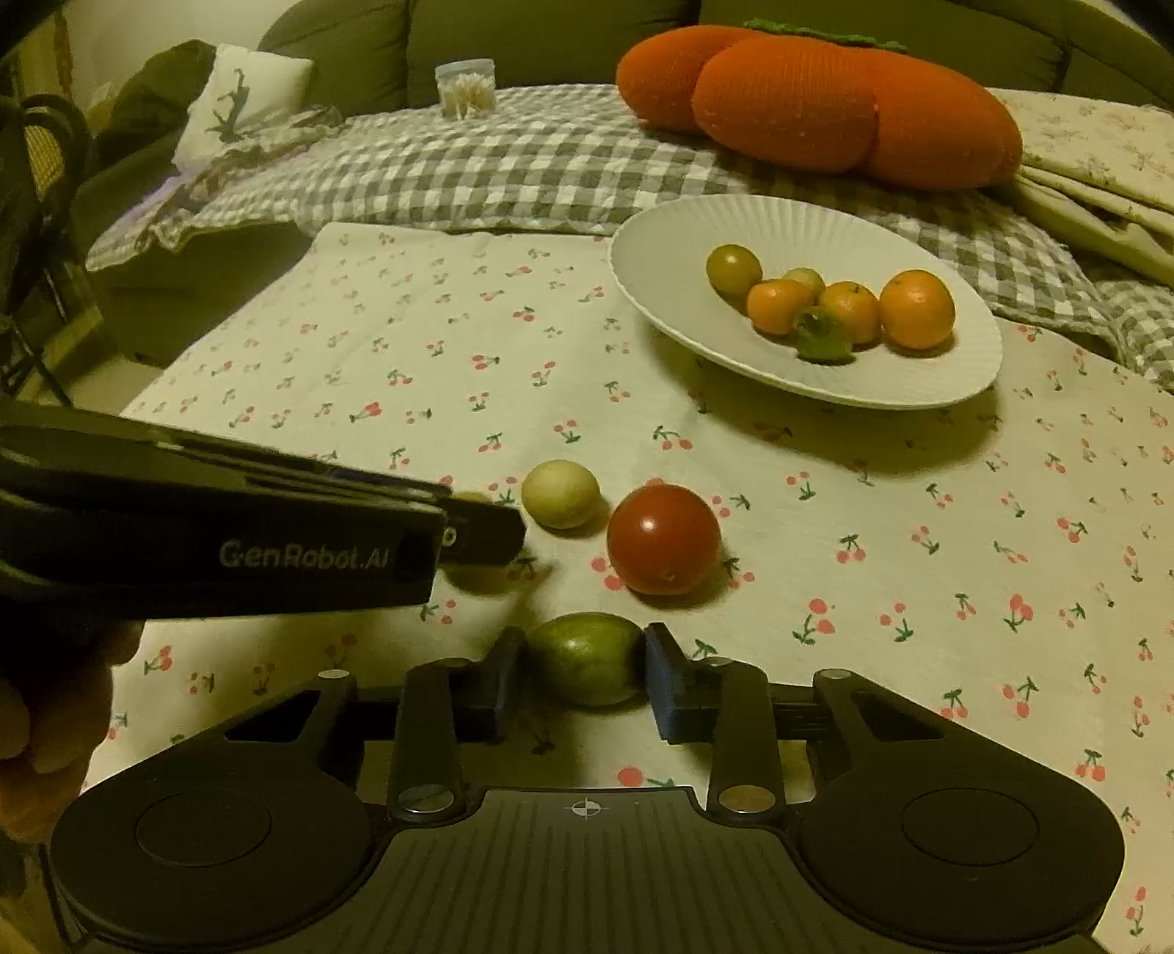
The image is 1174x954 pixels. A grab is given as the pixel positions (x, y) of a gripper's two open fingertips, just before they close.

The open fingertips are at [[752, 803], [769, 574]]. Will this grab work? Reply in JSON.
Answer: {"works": false, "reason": "misses"}

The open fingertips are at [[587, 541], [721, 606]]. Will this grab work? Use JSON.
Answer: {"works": true}

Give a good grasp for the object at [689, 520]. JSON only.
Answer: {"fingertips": [[574, 550], [751, 560]]}

